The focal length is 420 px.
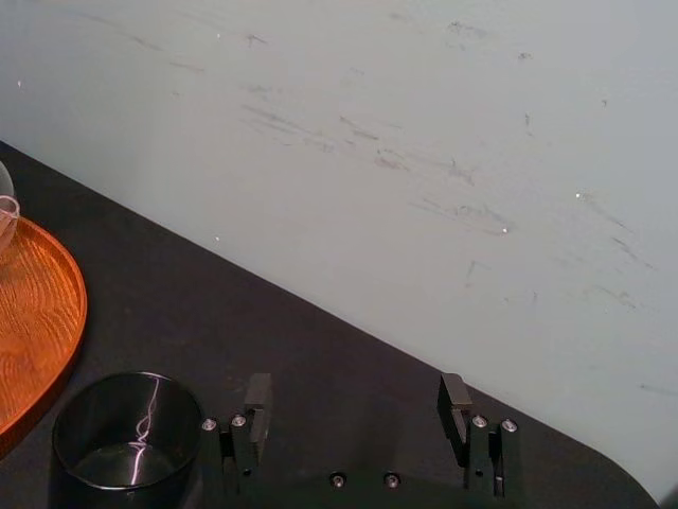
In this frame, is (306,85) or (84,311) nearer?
(84,311)

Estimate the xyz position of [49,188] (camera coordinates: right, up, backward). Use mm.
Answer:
(-321, 80, -453)

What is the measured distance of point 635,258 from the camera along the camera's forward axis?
0.349 meters

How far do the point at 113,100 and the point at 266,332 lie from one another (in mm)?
306

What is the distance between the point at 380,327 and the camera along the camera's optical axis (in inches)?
17.17

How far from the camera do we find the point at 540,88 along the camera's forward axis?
12.98 inches

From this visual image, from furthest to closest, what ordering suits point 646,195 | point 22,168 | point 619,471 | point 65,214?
point 22,168 → point 65,214 → point 619,471 → point 646,195

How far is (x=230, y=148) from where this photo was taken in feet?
1.385

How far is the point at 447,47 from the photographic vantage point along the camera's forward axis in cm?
33.8

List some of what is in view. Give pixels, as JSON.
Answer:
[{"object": "glass", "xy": [128, 435]}]

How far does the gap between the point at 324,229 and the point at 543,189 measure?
203 millimetres

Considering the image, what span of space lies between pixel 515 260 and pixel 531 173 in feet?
0.256

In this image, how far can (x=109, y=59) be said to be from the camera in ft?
1.420

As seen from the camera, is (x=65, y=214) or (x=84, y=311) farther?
(x=65, y=214)

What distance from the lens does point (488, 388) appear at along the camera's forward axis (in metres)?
0.423

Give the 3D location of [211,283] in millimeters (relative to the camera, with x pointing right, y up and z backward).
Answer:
(-127, -22, -407)

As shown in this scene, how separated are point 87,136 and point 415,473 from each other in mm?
485

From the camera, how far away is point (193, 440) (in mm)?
214
